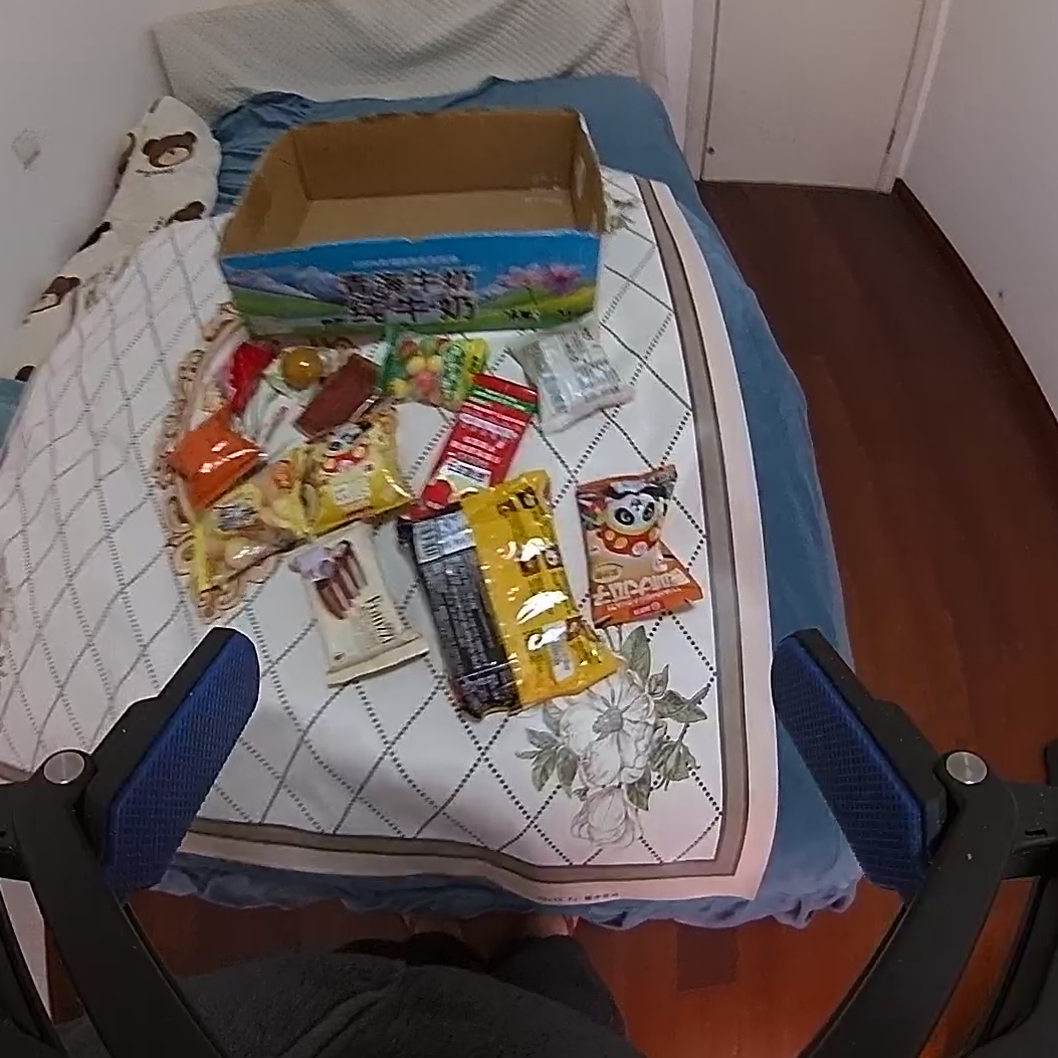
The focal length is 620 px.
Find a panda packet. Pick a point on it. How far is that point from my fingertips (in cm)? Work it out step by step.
Where the fingertips would meet: pixel (520, 627), depth: about 12.9 cm
Panda packet: pixel (638, 582), depth: about 42.1 cm
Forward = object depth - fingertip depth = 42.1 - 12.9 = 29.2 cm
Right of the fingertips: about 8.5 cm
Down from the fingertips: about 5.1 cm
Distance = sqrt(forward^2 + right^2 + down^2) = sqrt(29.2^2 + 8.5^2 + 5.1^2) = 30.8 cm
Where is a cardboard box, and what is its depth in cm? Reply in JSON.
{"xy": [398, 219], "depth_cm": 64.9}
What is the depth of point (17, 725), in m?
0.409
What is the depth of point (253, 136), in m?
1.443
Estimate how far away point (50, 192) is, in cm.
107.6
